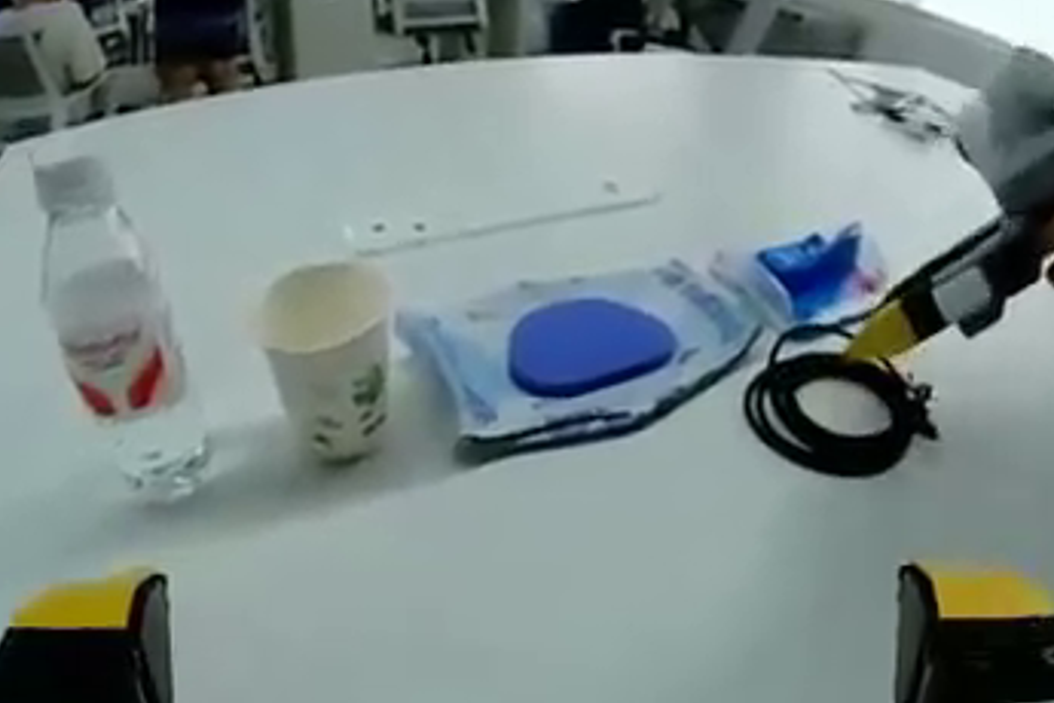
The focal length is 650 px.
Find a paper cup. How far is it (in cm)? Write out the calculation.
Location: (322, 313)
Edges: (323, 264), (323, 456)
Size in the image = 456 - 264 = 192 px
Physical size: about 9.6 cm
Depth = focal length * physical size / size in the image = 650 * 9.6 / 192 = 32.5 cm
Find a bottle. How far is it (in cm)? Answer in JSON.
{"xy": [99, 282], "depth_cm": 21.8}
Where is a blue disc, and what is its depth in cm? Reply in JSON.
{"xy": [575, 346], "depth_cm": 38.4}
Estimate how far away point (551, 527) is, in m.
0.290
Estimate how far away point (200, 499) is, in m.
0.287
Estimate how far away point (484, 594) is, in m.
0.257
